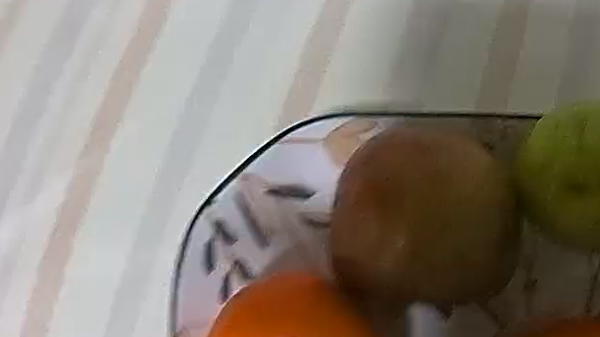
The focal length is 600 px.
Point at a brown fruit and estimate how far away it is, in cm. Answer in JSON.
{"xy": [424, 224], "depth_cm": 17.3}
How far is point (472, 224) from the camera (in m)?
0.177
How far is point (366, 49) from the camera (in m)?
0.259
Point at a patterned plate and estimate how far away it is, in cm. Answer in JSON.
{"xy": [266, 219], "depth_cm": 22.5}
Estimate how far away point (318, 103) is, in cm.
25.3
